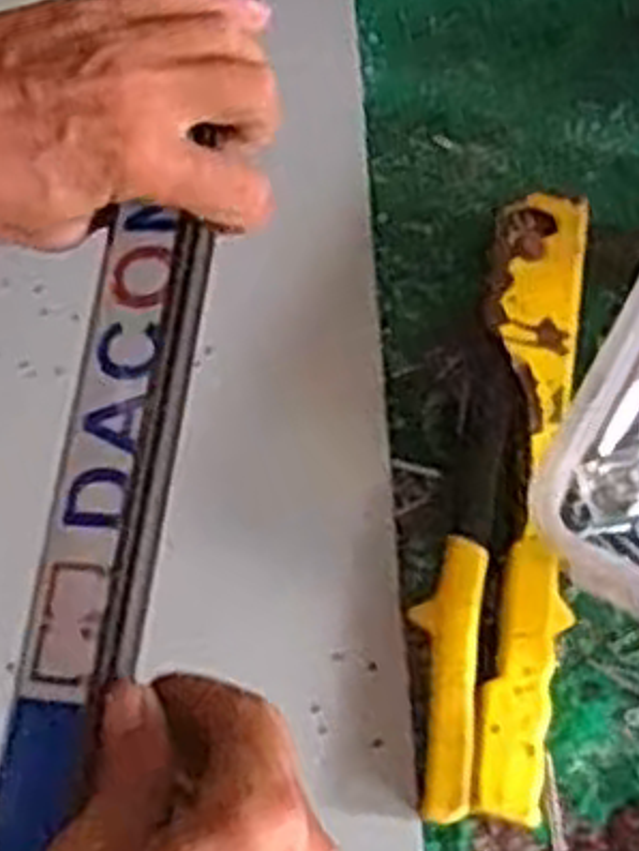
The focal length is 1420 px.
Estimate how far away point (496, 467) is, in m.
0.536
